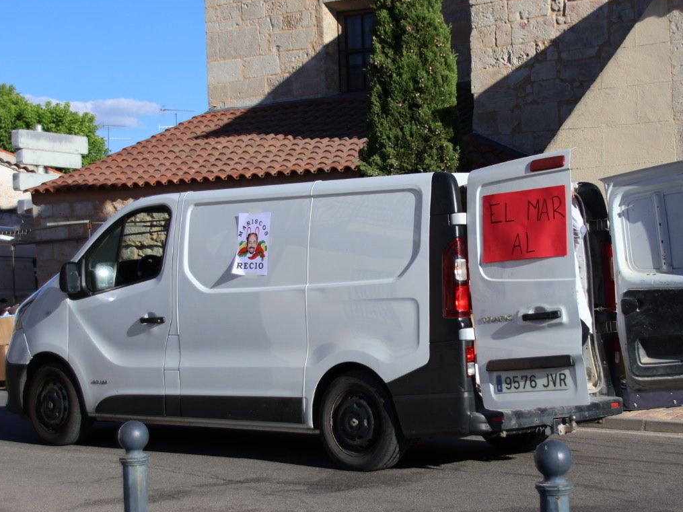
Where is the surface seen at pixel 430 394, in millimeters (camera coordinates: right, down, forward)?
(621, 962, 7614)

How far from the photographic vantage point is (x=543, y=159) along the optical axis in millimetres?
7209

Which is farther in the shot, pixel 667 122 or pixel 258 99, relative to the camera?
pixel 258 99

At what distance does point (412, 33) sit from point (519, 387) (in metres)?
9.15

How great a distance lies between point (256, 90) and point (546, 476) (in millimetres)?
17784

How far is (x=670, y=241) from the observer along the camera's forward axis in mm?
8520

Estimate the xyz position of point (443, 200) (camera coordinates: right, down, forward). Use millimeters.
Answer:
(710, -387, 7648)

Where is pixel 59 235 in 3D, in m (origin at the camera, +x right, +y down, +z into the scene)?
(-4.97, -0.36, 19.67)

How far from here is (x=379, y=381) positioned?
7.93m

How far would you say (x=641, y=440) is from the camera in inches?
370

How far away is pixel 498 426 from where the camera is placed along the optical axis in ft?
24.6

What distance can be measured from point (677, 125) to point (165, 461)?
7.35m

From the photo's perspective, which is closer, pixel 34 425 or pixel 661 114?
pixel 34 425

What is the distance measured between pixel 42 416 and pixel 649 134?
24.9 feet

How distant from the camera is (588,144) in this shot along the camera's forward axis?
1339 cm

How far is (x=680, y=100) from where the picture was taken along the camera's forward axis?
42.0ft

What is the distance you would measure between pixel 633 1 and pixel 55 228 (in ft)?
34.5

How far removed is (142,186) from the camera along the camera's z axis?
18618 mm

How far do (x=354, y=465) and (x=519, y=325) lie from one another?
5.55 ft

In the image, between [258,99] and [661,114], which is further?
[258,99]

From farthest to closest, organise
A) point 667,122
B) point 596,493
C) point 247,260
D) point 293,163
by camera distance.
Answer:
1. point 293,163
2. point 667,122
3. point 247,260
4. point 596,493

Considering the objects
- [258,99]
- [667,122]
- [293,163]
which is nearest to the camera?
[667,122]

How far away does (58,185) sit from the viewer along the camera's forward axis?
63.4ft
